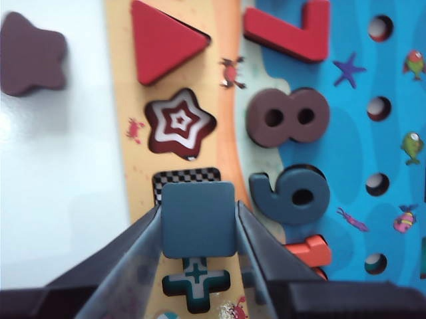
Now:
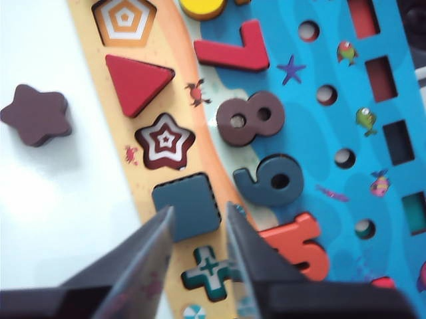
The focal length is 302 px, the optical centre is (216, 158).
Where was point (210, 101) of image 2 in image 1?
[244, 86]
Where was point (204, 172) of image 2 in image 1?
[216, 168]
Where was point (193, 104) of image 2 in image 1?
[223, 85]
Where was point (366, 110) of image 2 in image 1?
[415, 136]
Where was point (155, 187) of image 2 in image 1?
[157, 173]
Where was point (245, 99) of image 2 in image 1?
[287, 93]
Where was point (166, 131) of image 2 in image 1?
[182, 111]
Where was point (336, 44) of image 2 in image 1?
[406, 51]
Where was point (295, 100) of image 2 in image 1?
[342, 107]
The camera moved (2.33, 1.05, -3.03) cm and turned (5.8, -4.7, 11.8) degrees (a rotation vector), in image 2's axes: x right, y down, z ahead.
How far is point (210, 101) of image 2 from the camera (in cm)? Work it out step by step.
Match in image 1: (244, 86)
Lens distortion: small
Without the rotation = (244, 86) rotated by (-5.8, 4.7, -11.8) degrees = (256, 110)
Shift in x = 256 − 210 = 46 px
Pixels from centre = 256 − 216 = 40 px
Depth = (focal length × move right − pixels from centre × move ahead) / shift = (302 × 2.33 − 40 × (-3.03)) / 46 = (703.66 − (-121.2)) / 46 = 824.86 / 46 = 17.9 cm
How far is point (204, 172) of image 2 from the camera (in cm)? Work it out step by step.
Match in image 1: (216, 168)
Lens distortion: small
Without the rotation = (216, 168) rotated by (-5.8, 4.7, -11.8) degrees = (246, 196)
Shift in x = 246 − 204 = 42 px
Pixels from centre = 246 − 216 = 30 px
Depth = (focal length × move right − pixels from centre × move ahead) / shift = (302 × 2.33 − 30 × (-3.03)) / 42 = (703.66 − (-90.9)) / 42 = 794.56 / 42 = 18.9 cm
